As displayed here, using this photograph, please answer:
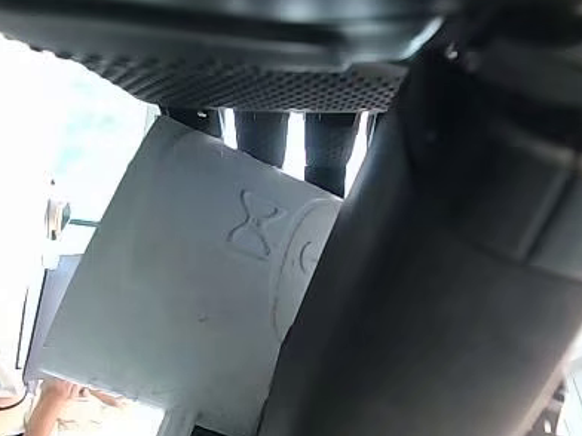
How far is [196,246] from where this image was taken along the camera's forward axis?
0.314ft

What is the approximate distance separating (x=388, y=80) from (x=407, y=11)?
0.024 meters

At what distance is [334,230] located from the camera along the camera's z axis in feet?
0.195

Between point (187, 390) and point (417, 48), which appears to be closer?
point (417, 48)

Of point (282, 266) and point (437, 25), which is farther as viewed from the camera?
point (282, 266)

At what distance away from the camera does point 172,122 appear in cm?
10.0

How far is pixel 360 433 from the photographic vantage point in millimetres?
59

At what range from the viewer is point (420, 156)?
0.049 m

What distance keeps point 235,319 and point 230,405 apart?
0.061 ft

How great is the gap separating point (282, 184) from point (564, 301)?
6.6 centimetres

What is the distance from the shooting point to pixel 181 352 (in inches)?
3.77

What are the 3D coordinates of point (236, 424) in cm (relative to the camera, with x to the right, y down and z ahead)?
(-1.2, 4.5, 9.4)

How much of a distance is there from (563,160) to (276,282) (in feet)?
0.205

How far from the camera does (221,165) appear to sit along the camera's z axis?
100 mm

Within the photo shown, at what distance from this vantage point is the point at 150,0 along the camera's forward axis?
0.052 meters

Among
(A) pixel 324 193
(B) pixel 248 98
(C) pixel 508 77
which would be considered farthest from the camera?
(A) pixel 324 193

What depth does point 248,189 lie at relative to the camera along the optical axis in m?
0.100

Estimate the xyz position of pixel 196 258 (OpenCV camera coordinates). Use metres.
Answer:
(-0.020, 0.009, 0.096)

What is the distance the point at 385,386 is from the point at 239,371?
4.7 cm

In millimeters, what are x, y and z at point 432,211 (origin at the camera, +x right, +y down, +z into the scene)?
(16, -1, 49)

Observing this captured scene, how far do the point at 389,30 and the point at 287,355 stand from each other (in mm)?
47

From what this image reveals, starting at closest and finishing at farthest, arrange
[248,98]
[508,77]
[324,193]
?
[508,77], [248,98], [324,193]

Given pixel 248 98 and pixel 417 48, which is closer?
pixel 417 48
